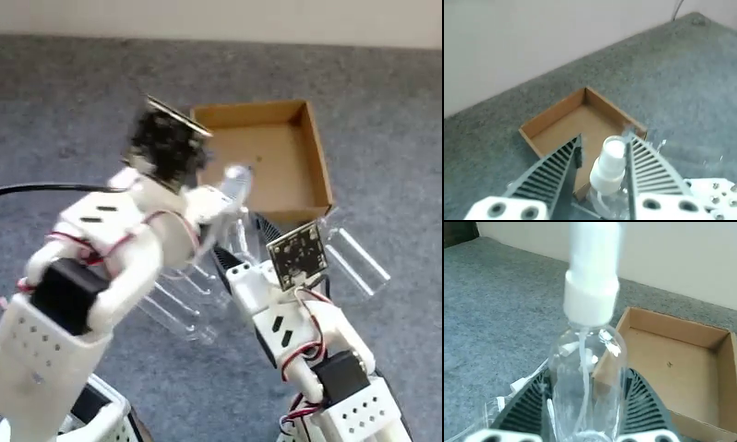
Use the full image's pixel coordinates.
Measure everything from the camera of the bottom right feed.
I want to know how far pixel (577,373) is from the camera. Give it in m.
Around 0.102 m.

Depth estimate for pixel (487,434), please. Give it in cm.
Around 7.0 cm.

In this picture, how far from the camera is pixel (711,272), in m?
Around 0.391 m.

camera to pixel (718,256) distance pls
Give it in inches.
Around 14.6 in.

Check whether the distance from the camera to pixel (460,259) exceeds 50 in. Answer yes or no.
No.

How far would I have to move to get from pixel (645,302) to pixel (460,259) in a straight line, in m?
Around 0.490 m.

